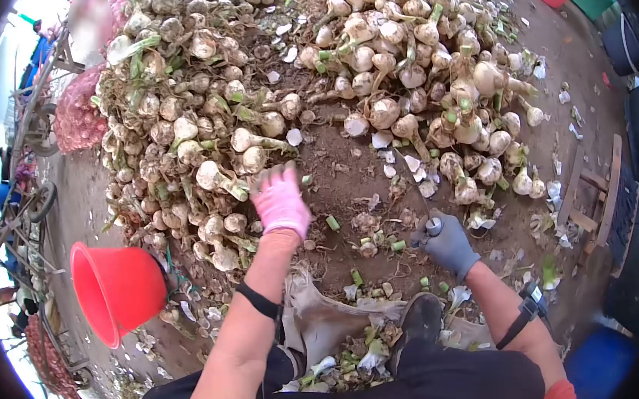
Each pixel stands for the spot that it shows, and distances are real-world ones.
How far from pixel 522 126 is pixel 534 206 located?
8.17 inches

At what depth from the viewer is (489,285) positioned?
252 mm

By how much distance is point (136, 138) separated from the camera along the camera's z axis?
453 millimetres

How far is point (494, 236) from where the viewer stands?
431 mm

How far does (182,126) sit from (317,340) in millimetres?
532

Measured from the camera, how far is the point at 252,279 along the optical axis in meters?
0.315

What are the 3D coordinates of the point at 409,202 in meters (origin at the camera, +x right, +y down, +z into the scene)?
(0.186, 0.009, 0.465)

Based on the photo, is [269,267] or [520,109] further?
[520,109]

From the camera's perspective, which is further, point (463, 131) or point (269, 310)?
point (463, 131)

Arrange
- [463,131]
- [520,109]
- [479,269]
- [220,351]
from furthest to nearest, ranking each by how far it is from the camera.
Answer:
[520,109], [463,131], [479,269], [220,351]

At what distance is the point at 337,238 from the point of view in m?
0.494

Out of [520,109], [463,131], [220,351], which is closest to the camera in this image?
[220,351]

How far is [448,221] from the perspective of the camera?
0.334 metres

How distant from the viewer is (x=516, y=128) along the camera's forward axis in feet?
1.182

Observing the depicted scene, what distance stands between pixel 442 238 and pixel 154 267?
69.3 cm

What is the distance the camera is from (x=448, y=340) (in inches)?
16.12

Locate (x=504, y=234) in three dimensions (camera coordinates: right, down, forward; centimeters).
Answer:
(43.6, 9.0, 42.4)

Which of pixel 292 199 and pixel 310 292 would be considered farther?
pixel 310 292

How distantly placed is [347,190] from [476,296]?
32.4 centimetres

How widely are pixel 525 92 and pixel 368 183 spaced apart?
36.1cm

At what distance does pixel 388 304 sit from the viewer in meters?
0.441

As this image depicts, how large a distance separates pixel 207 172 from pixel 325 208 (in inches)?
9.99

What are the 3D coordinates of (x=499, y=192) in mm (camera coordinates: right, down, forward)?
(419, -8, 431)
